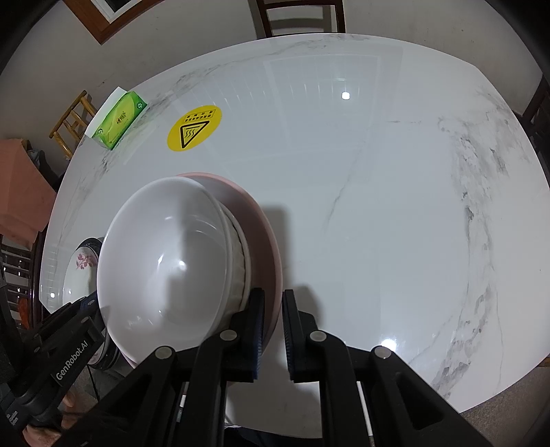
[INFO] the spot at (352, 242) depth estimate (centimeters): 18
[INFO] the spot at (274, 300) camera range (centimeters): 11
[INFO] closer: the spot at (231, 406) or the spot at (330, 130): spot at (231, 406)
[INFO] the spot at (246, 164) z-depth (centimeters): 23
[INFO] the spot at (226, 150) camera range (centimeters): 24
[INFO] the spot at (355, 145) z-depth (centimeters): 21
